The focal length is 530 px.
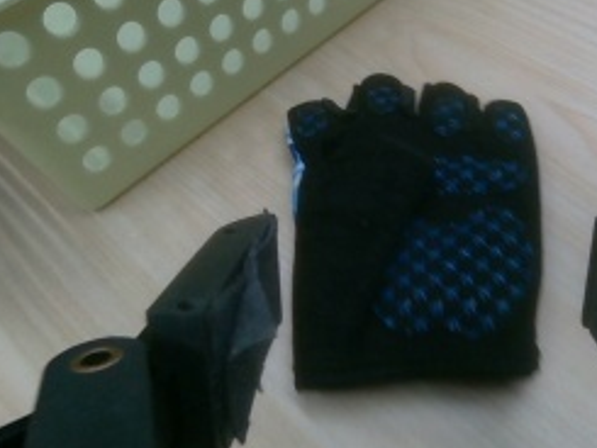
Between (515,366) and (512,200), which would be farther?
(512,200)

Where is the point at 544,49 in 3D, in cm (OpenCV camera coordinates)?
(10.4, -7.4, 20.9)

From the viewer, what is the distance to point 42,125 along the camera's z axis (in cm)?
16.9

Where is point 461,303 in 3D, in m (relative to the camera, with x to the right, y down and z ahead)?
(0.047, 0.023, 0.146)

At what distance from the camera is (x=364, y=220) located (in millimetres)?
161

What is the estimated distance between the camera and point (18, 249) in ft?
0.673

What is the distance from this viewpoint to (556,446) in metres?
0.132

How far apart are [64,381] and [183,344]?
0.53 inches

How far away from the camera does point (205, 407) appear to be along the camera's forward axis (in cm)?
7.2

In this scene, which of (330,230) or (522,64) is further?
(522,64)

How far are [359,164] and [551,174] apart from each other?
69 millimetres

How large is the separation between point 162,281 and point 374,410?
8.3cm

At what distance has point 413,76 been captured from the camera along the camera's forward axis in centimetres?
21.4

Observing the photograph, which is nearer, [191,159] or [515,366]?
[515,366]

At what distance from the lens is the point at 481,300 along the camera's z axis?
0.476ft

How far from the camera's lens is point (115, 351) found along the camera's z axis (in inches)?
2.79

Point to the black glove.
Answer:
(417, 242)

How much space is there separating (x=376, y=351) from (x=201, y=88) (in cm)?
11.5
